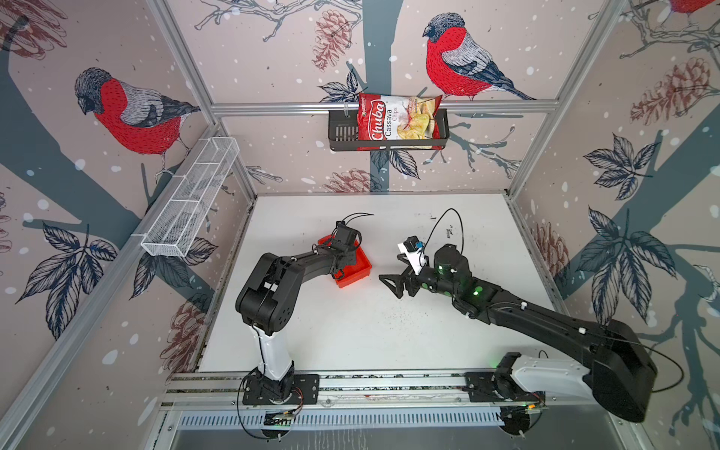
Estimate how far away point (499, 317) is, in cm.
54.7
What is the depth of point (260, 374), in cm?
63.8
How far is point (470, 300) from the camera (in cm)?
59.5
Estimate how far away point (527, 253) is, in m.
1.035
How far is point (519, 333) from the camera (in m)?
0.538
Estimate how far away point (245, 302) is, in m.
0.511
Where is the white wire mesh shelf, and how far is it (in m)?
(196, 186), 0.826 m
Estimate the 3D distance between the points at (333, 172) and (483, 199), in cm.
67.7
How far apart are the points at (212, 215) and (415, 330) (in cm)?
81.1
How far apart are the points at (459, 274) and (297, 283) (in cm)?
33.7
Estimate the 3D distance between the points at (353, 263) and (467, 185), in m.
0.687
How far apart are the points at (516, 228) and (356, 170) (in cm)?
71.2
